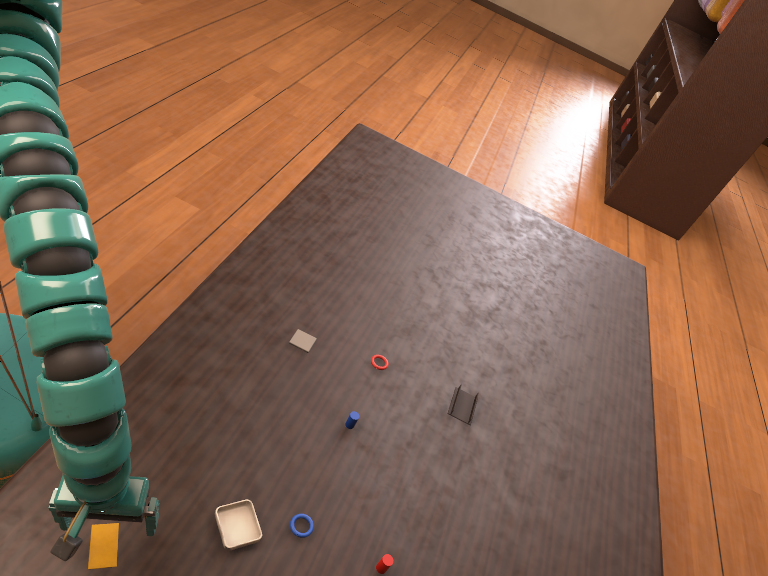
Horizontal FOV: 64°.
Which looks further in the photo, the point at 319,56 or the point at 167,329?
the point at 319,56

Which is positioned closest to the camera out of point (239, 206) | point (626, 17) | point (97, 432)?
point (97, 432)

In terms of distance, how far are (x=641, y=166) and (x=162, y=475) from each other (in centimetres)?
396.2

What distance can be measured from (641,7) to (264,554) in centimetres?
736.8

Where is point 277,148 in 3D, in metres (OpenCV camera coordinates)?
(-0.597, -0.783, 3.442)

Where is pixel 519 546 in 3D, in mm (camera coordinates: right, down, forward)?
(269, 514, 1220)

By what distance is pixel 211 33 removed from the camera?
4.198 meters

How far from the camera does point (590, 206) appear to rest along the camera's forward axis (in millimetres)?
4313

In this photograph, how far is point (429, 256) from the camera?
1.826m

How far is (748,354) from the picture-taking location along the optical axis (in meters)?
3.611

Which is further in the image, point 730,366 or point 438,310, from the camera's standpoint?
point 730,366

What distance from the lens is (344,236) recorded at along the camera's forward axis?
5.747ft

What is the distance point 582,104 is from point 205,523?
5.738 m

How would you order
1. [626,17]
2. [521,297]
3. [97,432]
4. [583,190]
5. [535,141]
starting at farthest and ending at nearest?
[626,17] → [535,141] → [583,190] → [521,297] → [97,432]

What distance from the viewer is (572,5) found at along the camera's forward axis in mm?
6939

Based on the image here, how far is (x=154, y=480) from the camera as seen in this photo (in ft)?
3.485

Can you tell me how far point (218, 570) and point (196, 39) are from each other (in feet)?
12.593

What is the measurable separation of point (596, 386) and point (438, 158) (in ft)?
8.637

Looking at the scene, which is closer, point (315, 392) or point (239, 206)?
point (315, 392)

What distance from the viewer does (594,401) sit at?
1614mm

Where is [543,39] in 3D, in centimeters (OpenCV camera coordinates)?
(184.3, -287.1, 708.9)

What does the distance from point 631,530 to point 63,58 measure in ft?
11.563

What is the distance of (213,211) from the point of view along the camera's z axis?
9.384 feet
